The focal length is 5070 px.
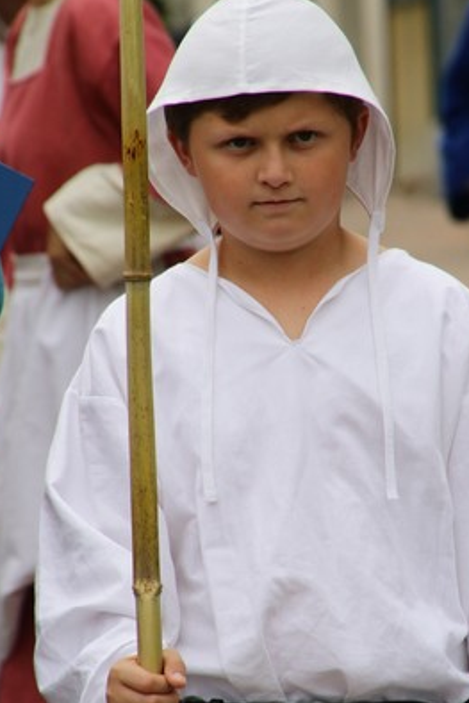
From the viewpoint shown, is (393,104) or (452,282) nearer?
(452,282)

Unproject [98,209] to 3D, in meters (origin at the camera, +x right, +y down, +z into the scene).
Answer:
(-0.24, -0.25, 9.09)

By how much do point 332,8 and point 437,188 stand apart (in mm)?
10442

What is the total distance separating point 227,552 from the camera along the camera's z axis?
596 cm

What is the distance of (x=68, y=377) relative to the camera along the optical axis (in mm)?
9298

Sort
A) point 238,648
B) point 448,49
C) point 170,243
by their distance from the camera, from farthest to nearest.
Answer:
point 448,49, point 170,243, point 238,648

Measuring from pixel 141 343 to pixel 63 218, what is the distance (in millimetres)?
3529

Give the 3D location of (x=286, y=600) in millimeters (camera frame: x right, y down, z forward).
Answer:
(60, 290, 5915)

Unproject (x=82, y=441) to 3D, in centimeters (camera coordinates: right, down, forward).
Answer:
(-18, 11, 615)

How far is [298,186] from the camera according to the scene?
19.9ft

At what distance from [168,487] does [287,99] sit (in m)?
0.49

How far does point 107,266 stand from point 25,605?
2.21 ft

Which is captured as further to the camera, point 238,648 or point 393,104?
point 393,104

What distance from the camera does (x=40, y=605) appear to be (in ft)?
19.9

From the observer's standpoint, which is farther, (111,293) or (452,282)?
(111,293)

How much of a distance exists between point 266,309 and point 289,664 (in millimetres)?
502

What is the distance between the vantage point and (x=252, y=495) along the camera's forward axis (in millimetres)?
6010

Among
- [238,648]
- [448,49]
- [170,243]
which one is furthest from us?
[448,49]

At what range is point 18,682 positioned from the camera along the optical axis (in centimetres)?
938

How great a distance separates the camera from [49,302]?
30.8ft

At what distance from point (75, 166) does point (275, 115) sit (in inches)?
128

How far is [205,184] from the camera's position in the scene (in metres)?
6.21

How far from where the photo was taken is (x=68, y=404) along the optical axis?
6.24 meters
